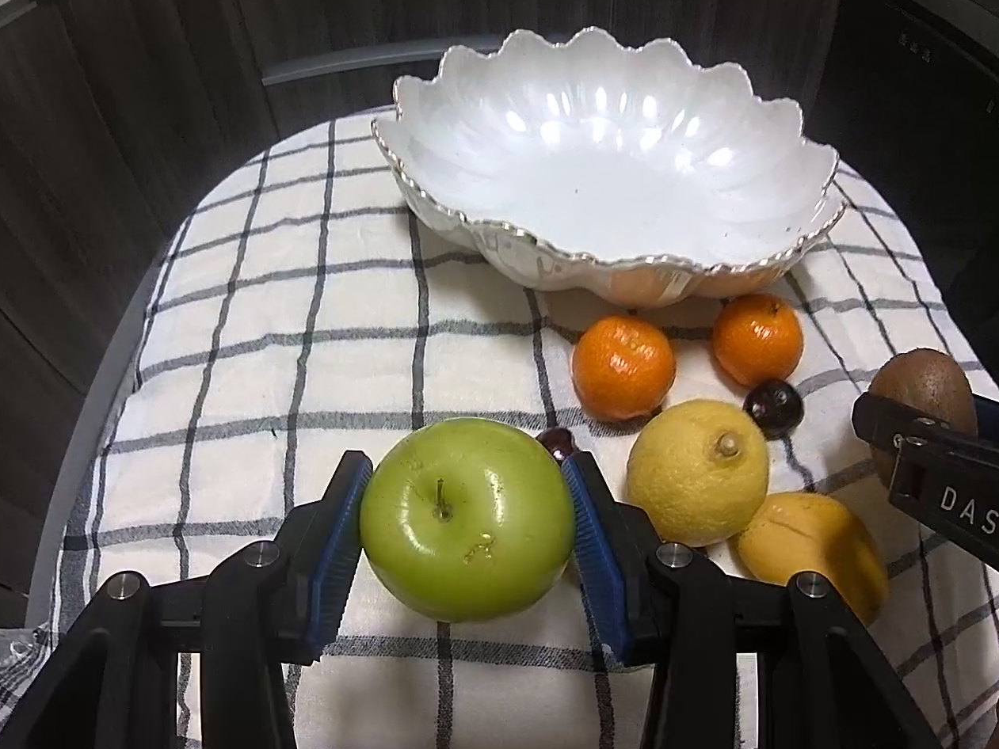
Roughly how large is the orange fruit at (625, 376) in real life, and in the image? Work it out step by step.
Actual size ≈ 4.4 cm
Endpoints: (610, 316), (635, 416)
Apparent size = √((635 − 610)² + (416 − 316)²) = 103 px
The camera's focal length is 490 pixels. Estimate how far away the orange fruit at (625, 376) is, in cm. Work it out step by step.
Distance from the camera = focal length × actual size / apparent size = 490 × 4.4 / 103 = 20.9 cm
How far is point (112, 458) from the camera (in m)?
0.212
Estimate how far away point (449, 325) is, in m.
0.253
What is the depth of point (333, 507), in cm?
9.0
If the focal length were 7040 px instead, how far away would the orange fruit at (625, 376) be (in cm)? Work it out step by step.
Distance from the camera = focal length × actual size / apparent size = 7040 × 4.4 / 103 = 300.7 cm
